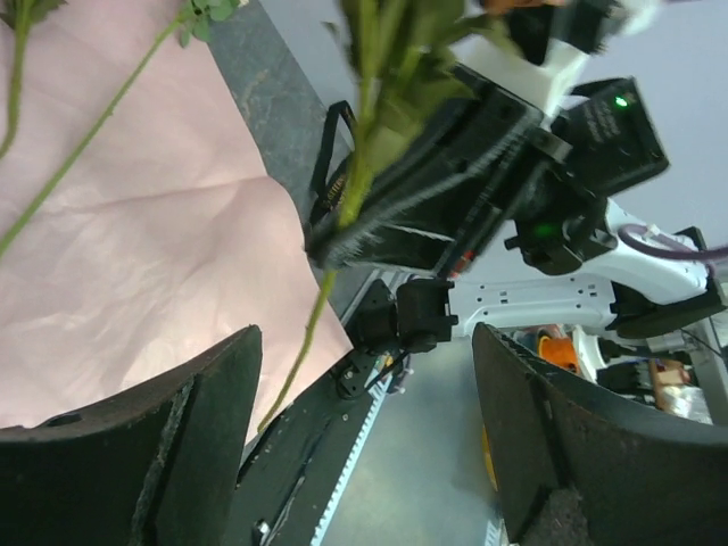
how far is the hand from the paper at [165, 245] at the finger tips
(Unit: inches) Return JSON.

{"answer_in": 14.0}

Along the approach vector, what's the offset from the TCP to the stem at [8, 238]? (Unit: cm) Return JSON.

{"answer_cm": 15.9}

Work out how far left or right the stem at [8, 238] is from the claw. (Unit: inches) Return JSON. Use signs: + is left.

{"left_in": 11.0}

